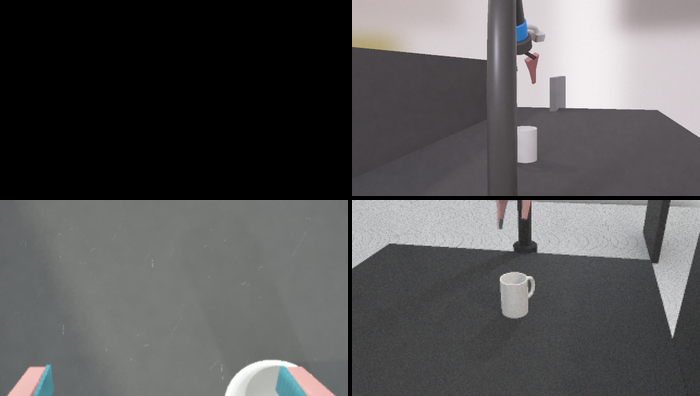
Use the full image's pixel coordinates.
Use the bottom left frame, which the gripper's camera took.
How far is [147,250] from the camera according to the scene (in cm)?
41.0

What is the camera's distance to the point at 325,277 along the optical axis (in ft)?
1.113

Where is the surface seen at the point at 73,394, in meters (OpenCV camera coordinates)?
(-0.129, 0.124, 0.405)

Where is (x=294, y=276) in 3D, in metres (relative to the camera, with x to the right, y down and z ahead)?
(0.119, -0.020, 0.348)

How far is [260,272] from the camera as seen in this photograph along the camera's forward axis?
36.0cm

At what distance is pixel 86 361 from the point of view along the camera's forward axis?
0.408m

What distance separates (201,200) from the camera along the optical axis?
0.399 m

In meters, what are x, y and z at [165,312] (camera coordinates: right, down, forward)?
(-0.010, 0.017, 0.386)

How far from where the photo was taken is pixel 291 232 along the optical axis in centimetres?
35.8

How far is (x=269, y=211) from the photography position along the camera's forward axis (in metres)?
0.370

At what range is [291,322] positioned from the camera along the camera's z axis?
13.41 inches

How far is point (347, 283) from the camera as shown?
0.332 metres
